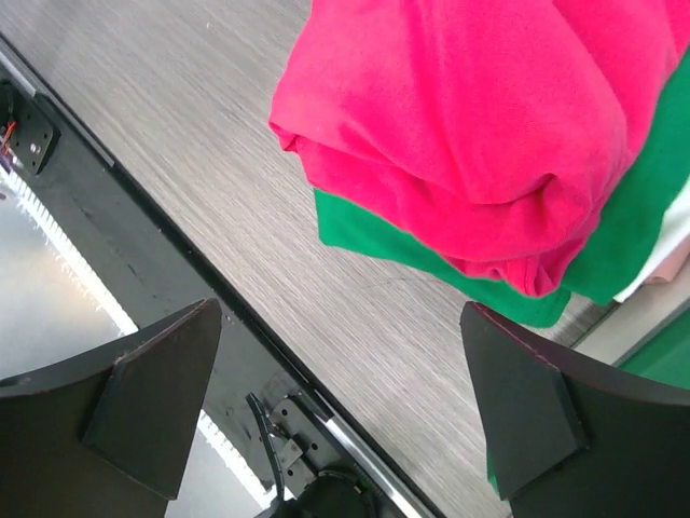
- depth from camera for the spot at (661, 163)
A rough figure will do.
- Maybe 19 centimeters.
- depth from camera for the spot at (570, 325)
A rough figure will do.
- Maybe 29 centimeters.
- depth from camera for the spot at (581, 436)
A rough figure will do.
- Maybe 7 centimeters.
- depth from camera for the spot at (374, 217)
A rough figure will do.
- Maybe 25 centimeters.
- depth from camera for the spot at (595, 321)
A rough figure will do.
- Maybe 28 centimeters.
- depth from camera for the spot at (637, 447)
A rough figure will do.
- Maybe 6 centimeters.
